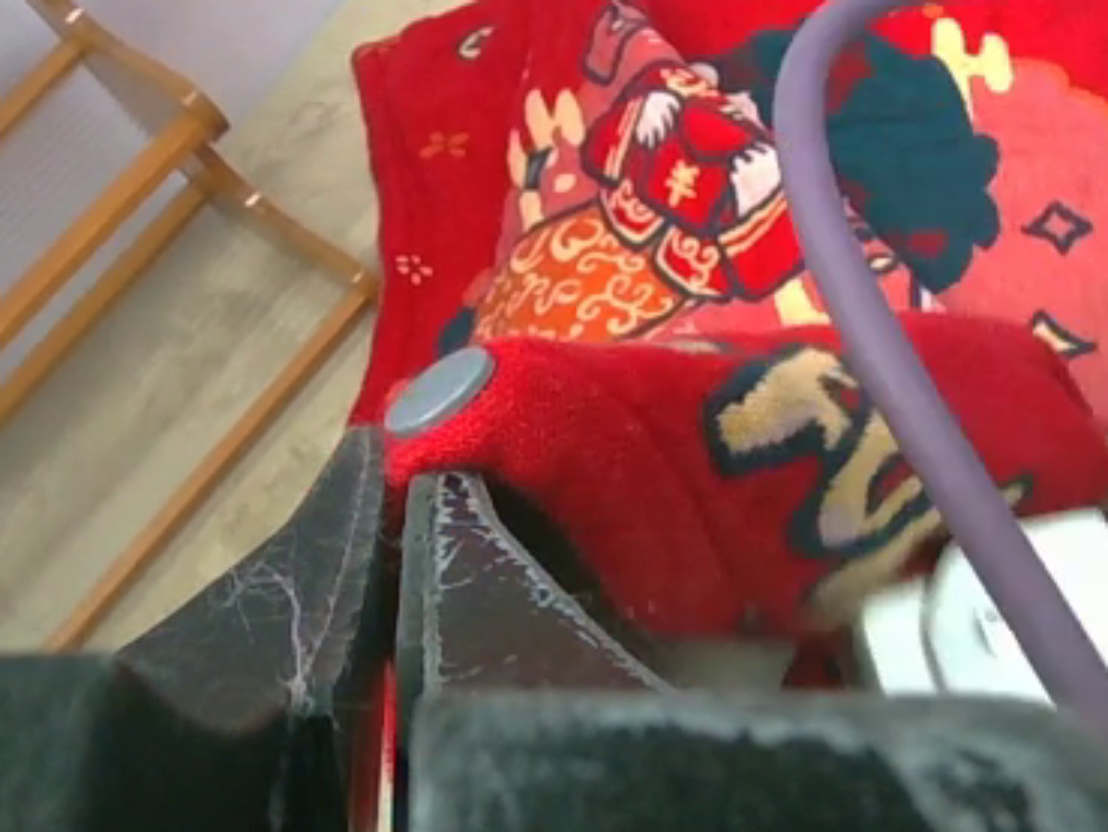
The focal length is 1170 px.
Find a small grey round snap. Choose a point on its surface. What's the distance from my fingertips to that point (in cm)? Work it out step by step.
Where the fingertips would meet: at (406, 453), depth ≈ 14.8 cm
Small grey round snap: at (436, 391), depth ≈ 13.2 cm
Forward = object depth - fingertip depth = 13.2 - 14.8 = -1.6 cm
Right of the fingertips ≈ 0.4 cm
Down from the fingertips ≈ -1.0 cm
Straight-line distance = √(forward² + right² + down²) = √((-1.6)² + 0.4² + (-1.0)²) = 1.9 cm
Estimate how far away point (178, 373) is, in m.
0.709
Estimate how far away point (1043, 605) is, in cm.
14.2
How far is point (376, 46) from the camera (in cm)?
79.2
